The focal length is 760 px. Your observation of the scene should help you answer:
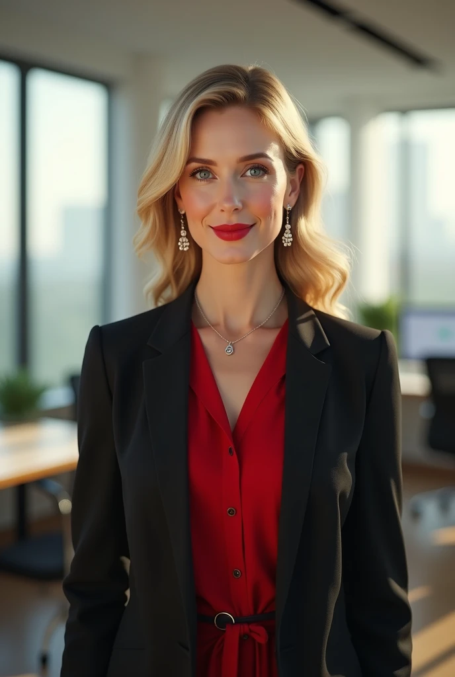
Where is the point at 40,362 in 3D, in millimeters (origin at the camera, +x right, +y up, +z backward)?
(-1382, -178, -5633)

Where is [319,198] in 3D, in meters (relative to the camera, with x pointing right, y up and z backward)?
(0.19, 0.30, -1.61)

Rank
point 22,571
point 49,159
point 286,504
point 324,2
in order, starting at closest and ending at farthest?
point 286,504, point 22,571, point 324,2, point 49,159

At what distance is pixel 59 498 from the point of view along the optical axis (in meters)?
3.55

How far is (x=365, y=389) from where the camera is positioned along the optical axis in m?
1.38

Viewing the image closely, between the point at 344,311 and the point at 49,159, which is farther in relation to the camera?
the point at 49,159

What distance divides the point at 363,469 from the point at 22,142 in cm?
452

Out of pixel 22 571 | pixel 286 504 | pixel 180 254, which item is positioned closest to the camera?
pixel 286 504

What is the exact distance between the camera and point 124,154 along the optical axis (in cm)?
590

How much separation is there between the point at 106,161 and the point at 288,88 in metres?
1.84

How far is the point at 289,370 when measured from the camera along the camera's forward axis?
1423 mm

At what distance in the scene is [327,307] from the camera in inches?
64.6

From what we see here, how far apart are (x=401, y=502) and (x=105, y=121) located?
5165 mm

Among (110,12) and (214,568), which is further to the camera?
(110,12)

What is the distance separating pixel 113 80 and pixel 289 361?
5.03 m

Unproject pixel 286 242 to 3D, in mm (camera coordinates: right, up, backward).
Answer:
(123, 200, -1589)

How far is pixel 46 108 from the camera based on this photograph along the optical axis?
5504 mm

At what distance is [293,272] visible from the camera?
1.61 meters

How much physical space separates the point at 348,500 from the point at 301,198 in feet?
2.09

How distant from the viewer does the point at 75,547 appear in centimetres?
144

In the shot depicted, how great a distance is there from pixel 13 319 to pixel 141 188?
4.08m

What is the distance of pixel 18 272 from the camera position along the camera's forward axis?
17.6 feet

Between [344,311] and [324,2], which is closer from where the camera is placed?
[344,311]
